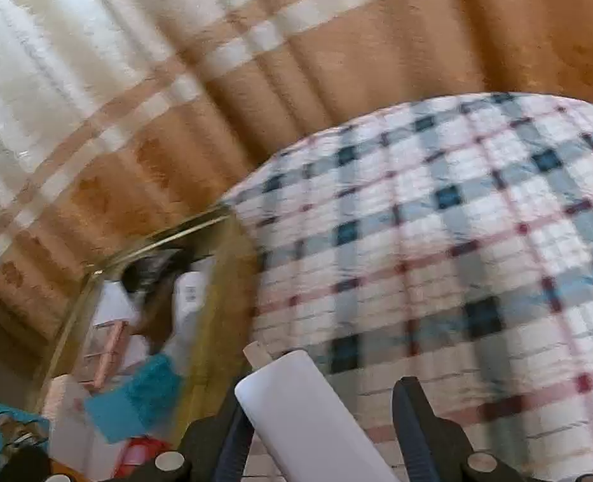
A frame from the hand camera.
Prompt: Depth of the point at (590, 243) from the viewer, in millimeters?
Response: 176 millimeters.

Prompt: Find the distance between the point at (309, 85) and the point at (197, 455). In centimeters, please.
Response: 43.4 centimeters.

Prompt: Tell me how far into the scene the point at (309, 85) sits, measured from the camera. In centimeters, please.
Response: 44.1 centimeters.

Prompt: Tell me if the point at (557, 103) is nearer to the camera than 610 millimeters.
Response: Yes.

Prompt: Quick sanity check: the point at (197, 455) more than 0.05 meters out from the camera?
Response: Yes.

